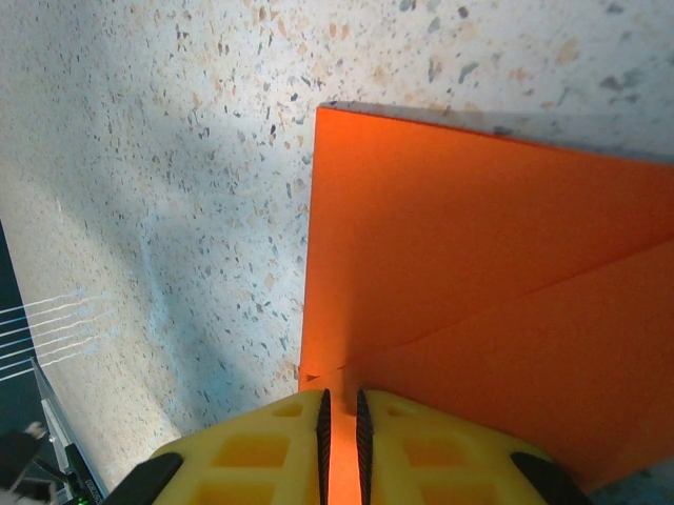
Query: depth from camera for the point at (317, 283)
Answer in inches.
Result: Maybe 3.7 in.
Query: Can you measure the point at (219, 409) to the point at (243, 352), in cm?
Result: 4.1 cm
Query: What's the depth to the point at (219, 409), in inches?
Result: It's 6.2 in away.
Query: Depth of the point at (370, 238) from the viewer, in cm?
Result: Depth: 7.8 cm.
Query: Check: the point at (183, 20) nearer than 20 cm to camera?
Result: yes
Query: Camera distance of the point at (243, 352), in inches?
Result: Looks like 5.2 in.
